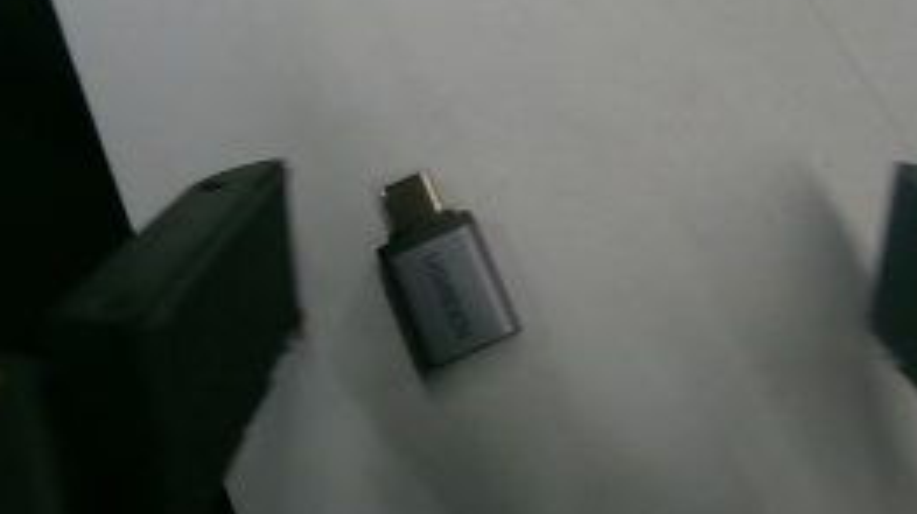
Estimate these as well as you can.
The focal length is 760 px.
Edge to edge, the small grey USB adapter spans 15 millimetres.
The camera is separated from the small grey USB adapter by 103 millimetres.
The physical length of the small grey USB adapter comes to roughly 27 millimetres.
